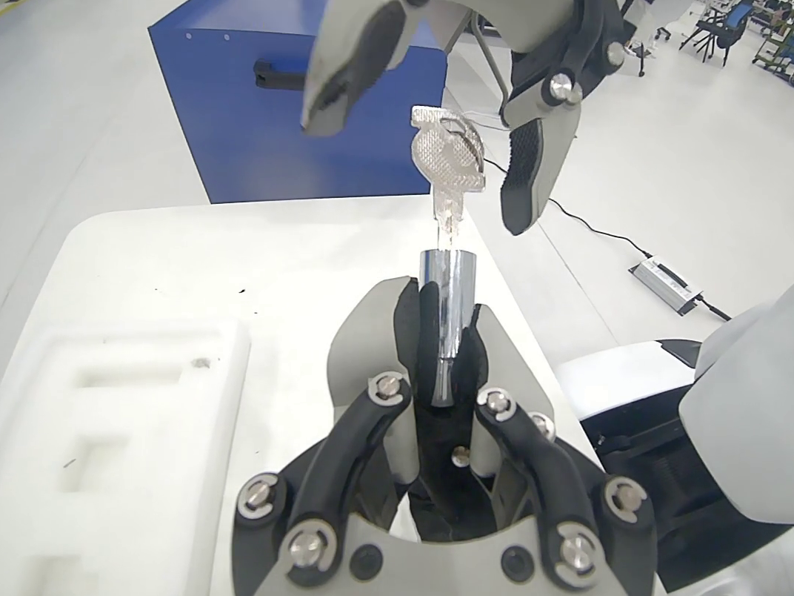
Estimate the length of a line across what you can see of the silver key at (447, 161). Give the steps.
Actual size ~ 4.4 cm
Opposite edges: (446, 109), (450, 234)
Size in pixels = sqrt((450 - 446)**2 + (234 - 109)**2) = 125 px
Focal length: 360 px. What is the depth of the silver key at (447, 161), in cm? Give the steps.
Depth = focal length * actual size / size in pixels = 360 * 4.4 / 125 = 12.7 cm
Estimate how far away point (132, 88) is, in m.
1.906
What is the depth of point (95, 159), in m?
1.489
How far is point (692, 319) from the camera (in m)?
1.447
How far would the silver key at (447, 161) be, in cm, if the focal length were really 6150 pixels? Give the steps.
Depth = focal length * actual size / size in pixels = 6150 * 4.4 / 125 = 216.5 cm
